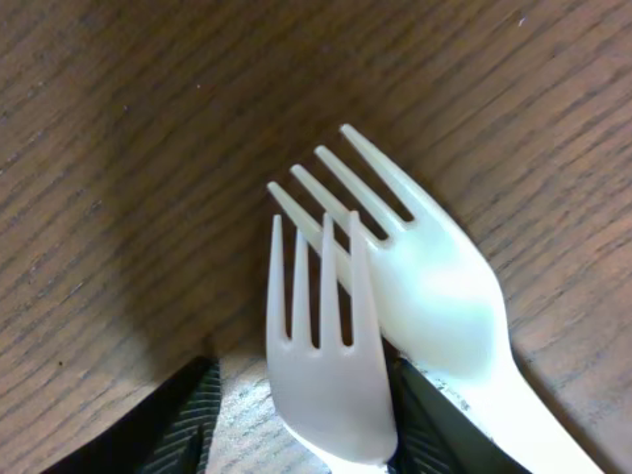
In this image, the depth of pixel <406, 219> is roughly 8 centimeters.
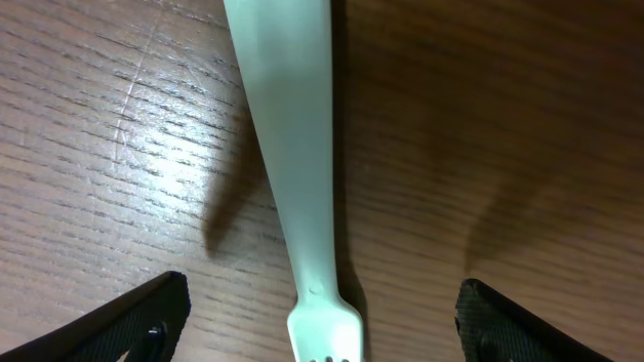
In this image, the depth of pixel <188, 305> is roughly 10 centimeters.
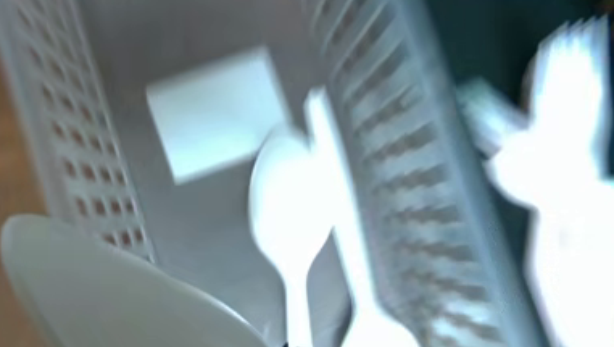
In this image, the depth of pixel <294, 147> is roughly 25 centimeters.
